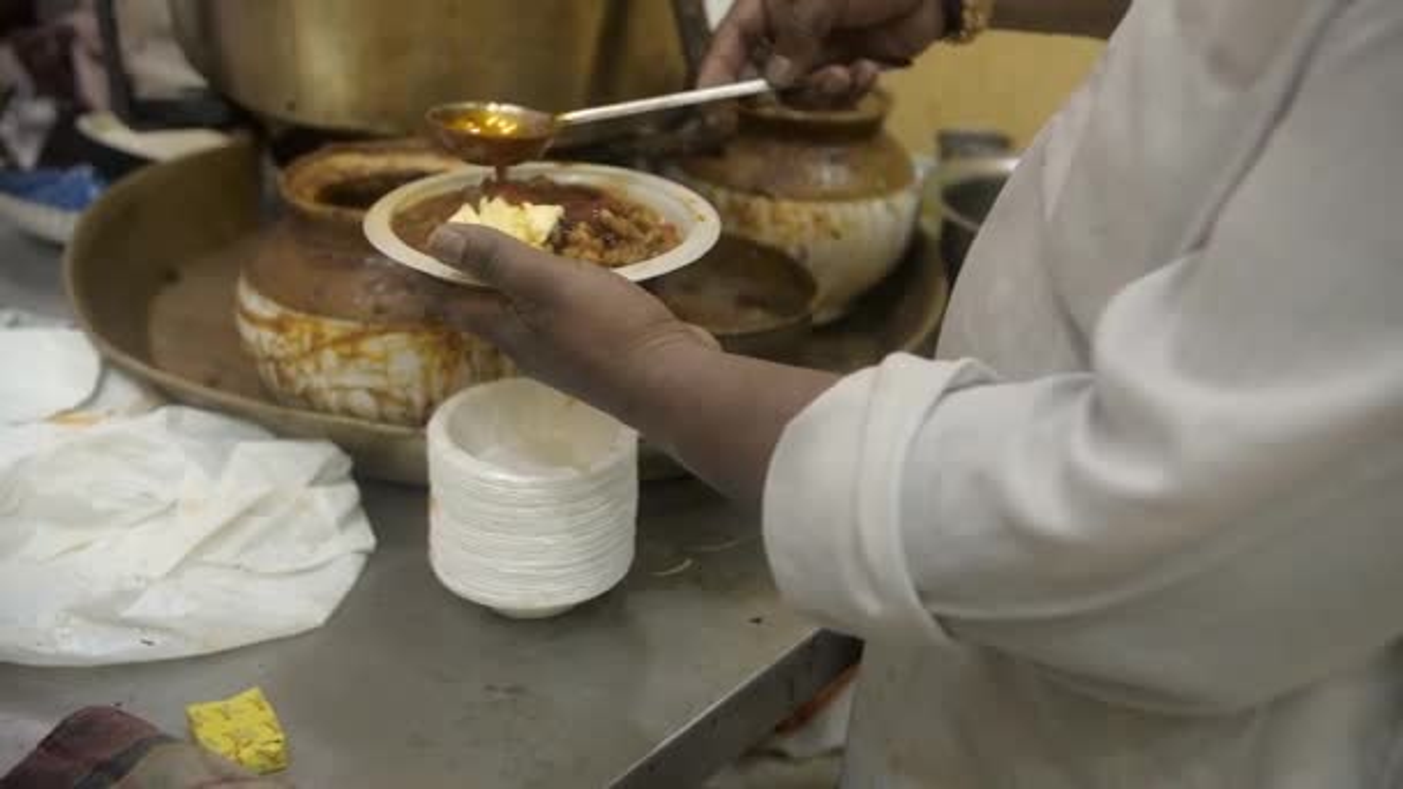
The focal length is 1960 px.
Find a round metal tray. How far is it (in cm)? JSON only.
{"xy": [204, 252], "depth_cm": 136.9}
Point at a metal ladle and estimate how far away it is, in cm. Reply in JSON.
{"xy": [541, 128], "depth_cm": 108.2}
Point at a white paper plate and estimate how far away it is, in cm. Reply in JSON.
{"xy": [559, 171], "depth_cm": 111.3}
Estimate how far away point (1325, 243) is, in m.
0.694
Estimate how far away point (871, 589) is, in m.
0.765
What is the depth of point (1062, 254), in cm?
81.9
